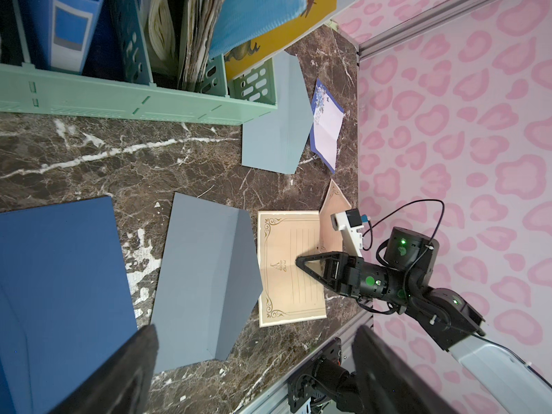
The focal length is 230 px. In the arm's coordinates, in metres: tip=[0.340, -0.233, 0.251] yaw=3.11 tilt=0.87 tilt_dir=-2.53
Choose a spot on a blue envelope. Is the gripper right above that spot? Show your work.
Blue envelope: at (36, 312)
Spot straight below the gripper: (113, 256)
Gap right in the picture: about -0.065 m
Gap up in the picture: about -0.044 m
Picture right, in the arm's axes = (cos(yaw), sin(yaw)) = (cos(3.11), sin(3.11)) = (-1.000, 0.032)
Picture up, in the arm's axes = (-sin(yaw), cos(yaw)) = (-0.032, -1.000)
Move = gap right * picture right + gap up * picture up = -0.065 * (-1.000, 0.032) + (-0.044) * (-0.032, -1.000) = (0.066, 0.042) m
Goal = tip + move = (0.340, -0.233) + (0.066, 0.042) = (0.406, -0.191) m
Length of the move = sqrt(0.066^2 + 0.042^2) = 0.078 m
Lined up (within 0.02 m)? 0.078 >= 0.02, so no
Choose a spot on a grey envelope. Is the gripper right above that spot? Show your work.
Grey envelope: at (209, 285)
Spot straight below the gripper: (113, 256)
Gap right in the picture: about 0.125 m
Gap up in the picture: about -0.058 m
Picture right, in the arm's axes = (cos(yaw), sin(yaw)) = (cos(3.11), sin(3.11)) = (-1.000, 0.032)
Picture up, in the arm's axes = (-sin(yaw), cos(yaw)) = (-0.032, -1.000)
Move = gap right * picture right + gap up * picture up = 0.125 * (-1.000, 0.032) + (-0.058) * (-0.032, -1.000) = (-0.123, 0.062) m
Goal = tip + move = (0.340, -0.233) + (-0.123, 0.062) = (0.217, -0.171) m
Length of the move = sqrt((-0.123)^2 + 0.062^2) = 0.138 m
Lined up (within 0.02 m)? 0.138 >= 0.02, so no
